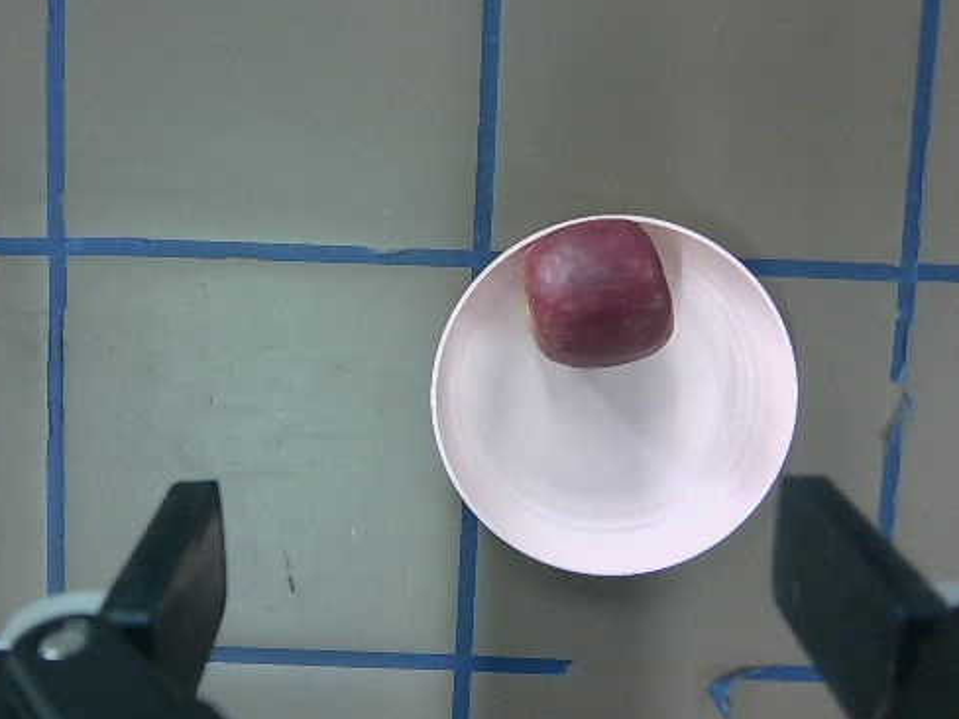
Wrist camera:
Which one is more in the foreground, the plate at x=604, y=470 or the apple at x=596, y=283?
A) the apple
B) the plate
A)
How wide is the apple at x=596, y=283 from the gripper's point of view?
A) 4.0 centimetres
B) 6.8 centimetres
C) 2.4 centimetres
B)
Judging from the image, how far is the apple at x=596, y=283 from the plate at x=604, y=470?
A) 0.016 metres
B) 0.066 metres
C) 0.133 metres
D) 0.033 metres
C)
